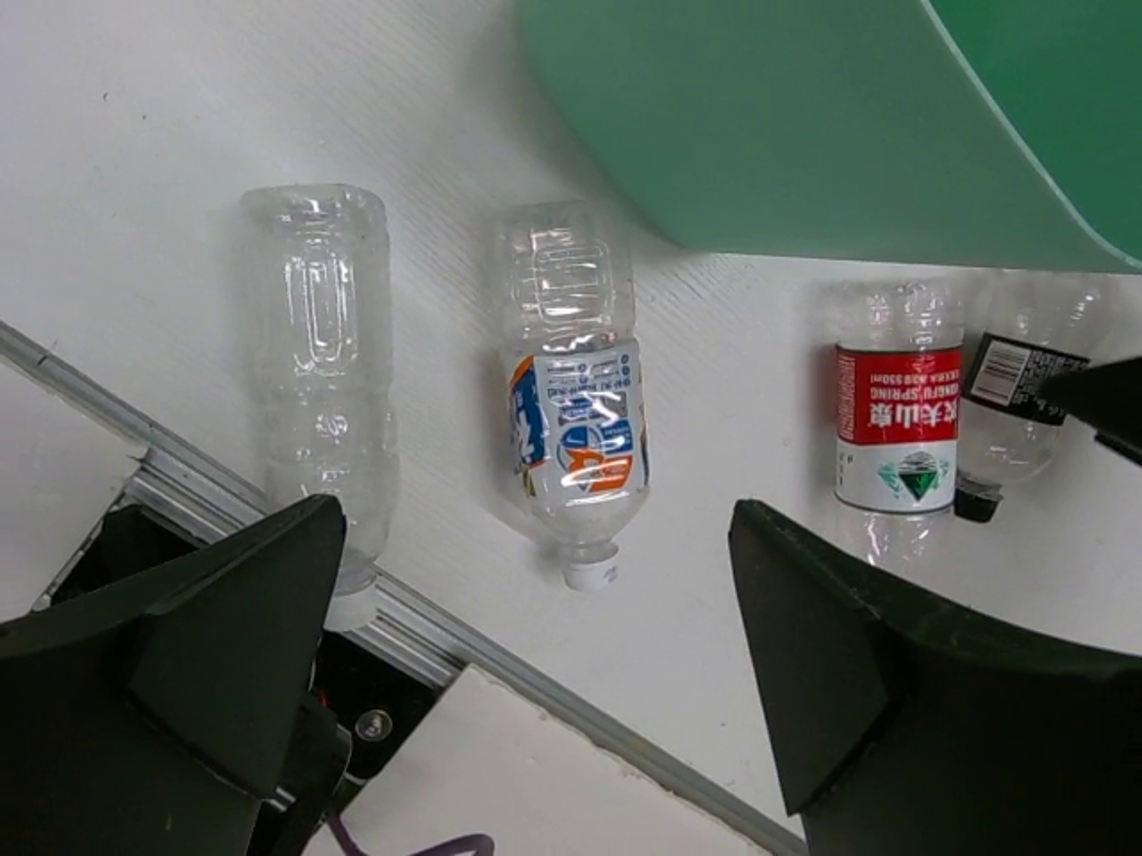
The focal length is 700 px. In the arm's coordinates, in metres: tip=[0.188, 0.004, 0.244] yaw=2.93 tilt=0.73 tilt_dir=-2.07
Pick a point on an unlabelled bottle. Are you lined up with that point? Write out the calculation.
Unlabelled bottle: pixel (331, 393)
Going straight down, the gripper lands at: (443, 386)
Error right in the picture ≈ -0.056 m
Error up in the picture ≈ 0.002 m
Picture right, in the arm's axes = (cos(yaw), sin(yaw)) = (cos(2.93), sin(2.93)) = (-0.978, 0.210)
Picture up, in the arm's axes = (-sin(yaw), cos(yaw)) = (-0.210, -0.978)
Move = error right × picture right + error up × picture up = -0.056 × (-0.978, 0.210) + 0.002 × (-0.210, -0.978) = (0.054, -0.014) m
Target = tip + move = (0.188, 0.004) + (0.054, -0.014) = (0.242, -0.010) m
Length of the move = √(0.054² + (-0.014)²) = 0.056 m
Lined up (within 0.02 m)? 0.056 ≥ 0.02, so no
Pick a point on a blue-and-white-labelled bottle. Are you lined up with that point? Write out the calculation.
Blue-and-white-labelled bottle: pixel (575, 419)
Going straight down, the gripper lands at: (443, 386)
Error right in the picture ≈ 0.055 m
Error up in the picture ≈ -0.011 m
Picture right, in the arm's axes = (cos(yaw), sin(yaw)) = (cos(2.93), sin(2.93)) = (-0.978, 0.210)
Picture up, in the arm's axes = (-sin(yaw), cos(yaw)) = (-0.210, -0.978)
Move = error right × picture right + error up × picture up = 0.055 × (-0.978, 0.210) + (-0.011) × (-0.210, -0.978) = (-0.051, 0.022) m
Target = tip + move = (0.188, 0.004) + (-0.051, 0.022) = (0.137, 0.026) m
Length of the move = √((-0.051)² + 0.022²) = 0.056 m
Lined up (within 0.02 m)? 0.056 ≥ 0.02, so no
